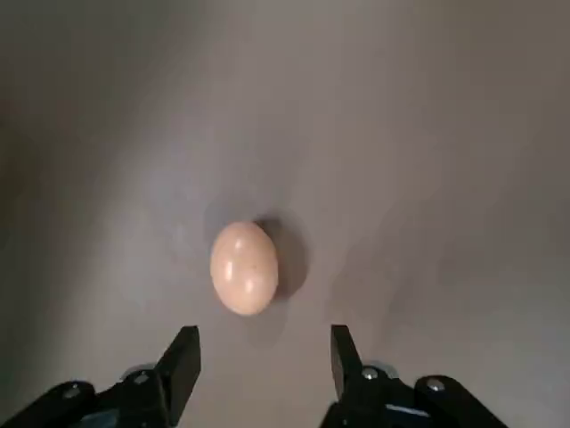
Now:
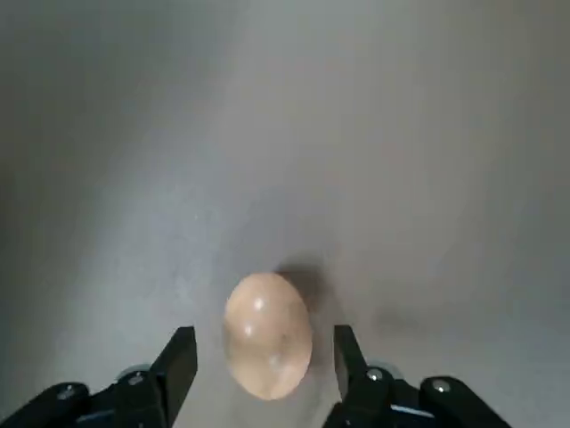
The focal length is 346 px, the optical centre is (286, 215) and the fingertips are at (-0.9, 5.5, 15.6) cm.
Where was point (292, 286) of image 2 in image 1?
[265, 234]
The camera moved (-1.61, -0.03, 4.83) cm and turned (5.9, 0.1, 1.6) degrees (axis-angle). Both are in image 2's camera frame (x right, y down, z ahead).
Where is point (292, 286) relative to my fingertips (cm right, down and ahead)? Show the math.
Same point in image 1: (265, 234)
Lens distortion: small
Corrected for the turn = (265, 234) rotated by (-5.9, -0.1, -1.6) degrees = (265, 271)
Parallax in x = 265 - 292 = -27 px
Pixels from centre = 265 - 286 = -21 px
Depth = (focal length × move right - pixels from centre × move ahead) / parallax = (346 × (-1.61) - (-21) × 4.83) / (-27) = (-557.06 - (-101.43)) / (-27) = -455.63 / (-27) = 16.9 cm
Right of the camera = (x - centre x) × depth / focal length = (292 - 286) × 16.9 / 346 = 0.3 cm
Down from the camera = (y - centre y) × depth / focal length = (286 - 215) × 16.9 / 346 = 3.5 cm
From the fingertips = (right, down, depth) - fingertips = (0.3, 3.5, 16.9) - (-0.9, 5.5, 15.6) = (1.2, -2.0, 1.3) cm
Between the fingers? no
